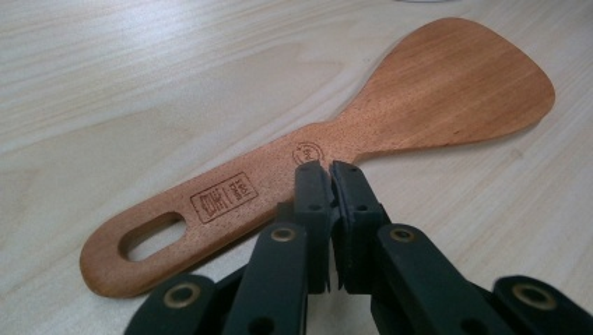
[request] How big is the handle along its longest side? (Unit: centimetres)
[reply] close to 9.0 cm
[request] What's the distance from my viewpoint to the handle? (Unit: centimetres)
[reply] The depth is 10.0 cm.
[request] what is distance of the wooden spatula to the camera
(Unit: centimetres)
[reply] Around 14.4 cm.
